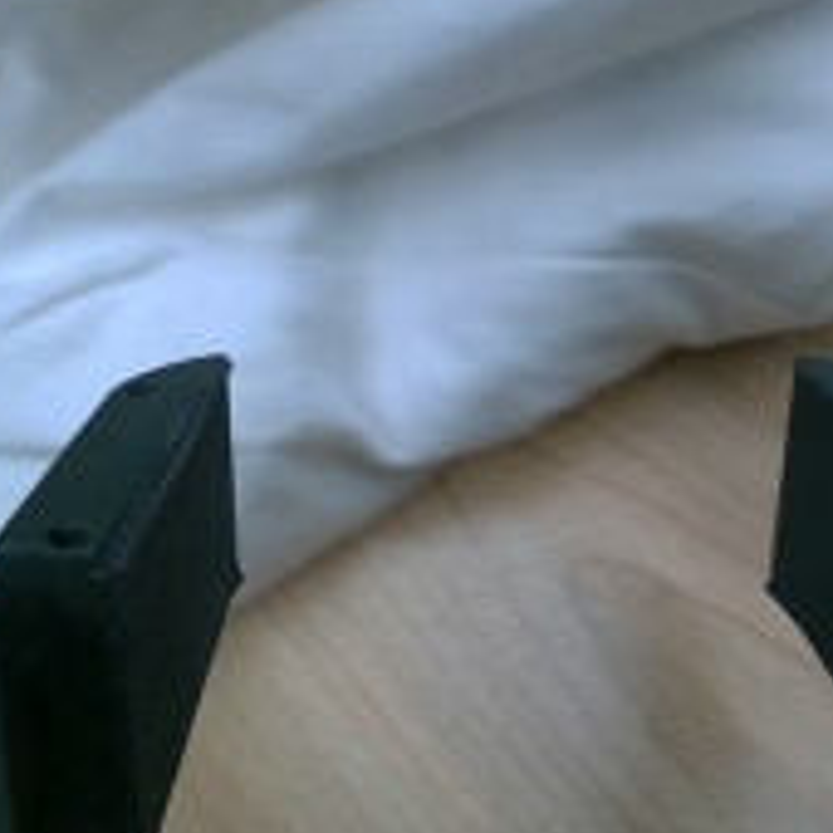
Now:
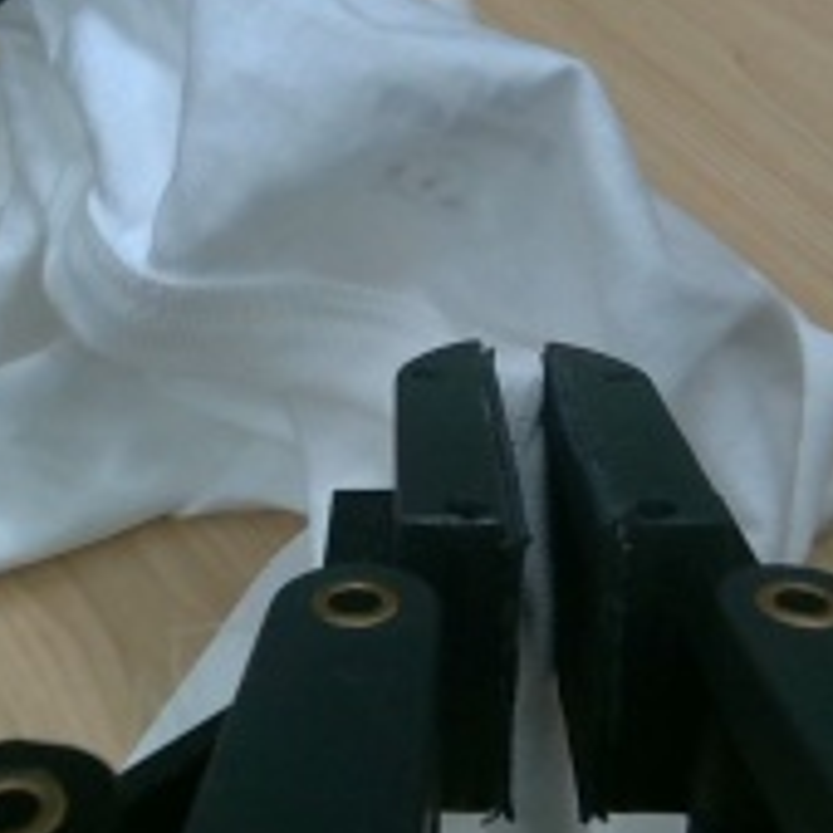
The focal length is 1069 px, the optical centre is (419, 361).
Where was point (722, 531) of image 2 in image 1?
on the gripper
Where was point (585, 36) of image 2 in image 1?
out of view
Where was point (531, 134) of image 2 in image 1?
moved
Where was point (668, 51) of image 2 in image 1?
out of view
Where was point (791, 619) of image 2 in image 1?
on the gripper
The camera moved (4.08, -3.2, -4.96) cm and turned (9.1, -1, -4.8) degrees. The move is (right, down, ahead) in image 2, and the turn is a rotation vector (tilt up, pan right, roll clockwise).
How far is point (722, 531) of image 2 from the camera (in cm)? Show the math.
Match in image 1: it moves with the camera, so can't triangulate
Depth by eye ≈ 7.3 cm
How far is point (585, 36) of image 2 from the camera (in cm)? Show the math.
Match in image 1: out of view, so can't triangulate
Depth by eye ≈ 31.8 cm
